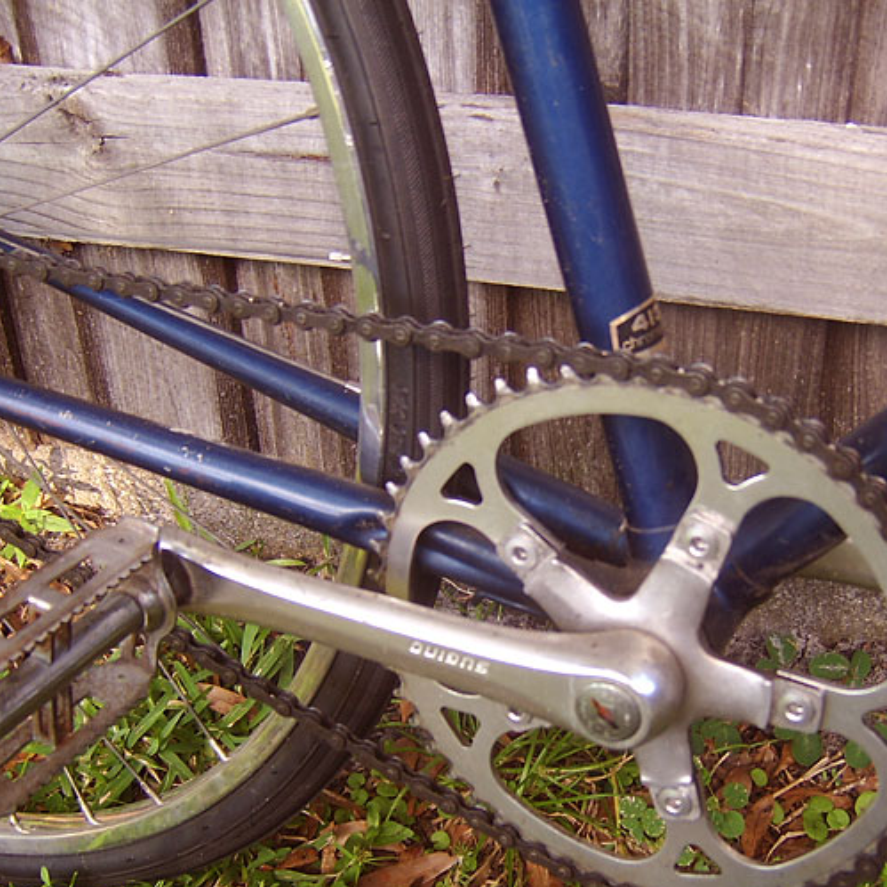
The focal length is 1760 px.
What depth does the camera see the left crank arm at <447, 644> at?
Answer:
65.6 cm.
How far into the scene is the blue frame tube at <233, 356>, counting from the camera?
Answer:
76.4 cm.
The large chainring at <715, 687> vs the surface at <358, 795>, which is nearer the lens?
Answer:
The large chainring at <715, 687>.
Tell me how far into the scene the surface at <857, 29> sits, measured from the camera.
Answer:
78.9 cm.
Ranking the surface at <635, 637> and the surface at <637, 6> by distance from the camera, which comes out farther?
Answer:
The surface at <637, 6>.
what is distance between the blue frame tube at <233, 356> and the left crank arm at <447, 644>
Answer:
18.8 cm.
